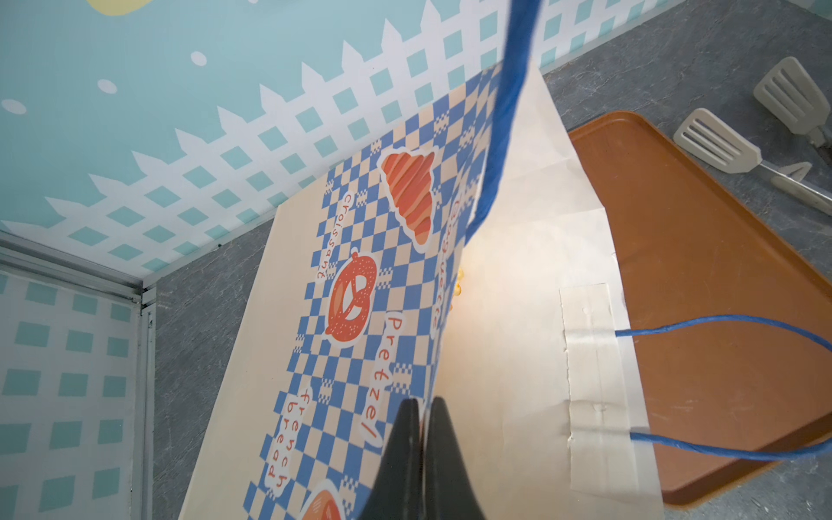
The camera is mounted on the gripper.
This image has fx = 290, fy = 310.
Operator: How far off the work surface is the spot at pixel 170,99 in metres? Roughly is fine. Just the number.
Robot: 0.18
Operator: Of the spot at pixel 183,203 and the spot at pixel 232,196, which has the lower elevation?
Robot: spot at pixel 232,196
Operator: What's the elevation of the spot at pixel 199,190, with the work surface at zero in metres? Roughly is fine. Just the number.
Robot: 0.07
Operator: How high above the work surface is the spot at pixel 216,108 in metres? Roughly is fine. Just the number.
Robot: 0.15
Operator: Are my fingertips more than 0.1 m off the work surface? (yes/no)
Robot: Yes
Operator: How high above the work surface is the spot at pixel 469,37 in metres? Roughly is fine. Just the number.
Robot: 0.09
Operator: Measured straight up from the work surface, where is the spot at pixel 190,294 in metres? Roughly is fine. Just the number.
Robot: 0.00
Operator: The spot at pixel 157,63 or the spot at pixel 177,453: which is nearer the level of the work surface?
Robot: spot at pixel 177,453
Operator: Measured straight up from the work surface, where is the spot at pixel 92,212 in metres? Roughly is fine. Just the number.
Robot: 0.11
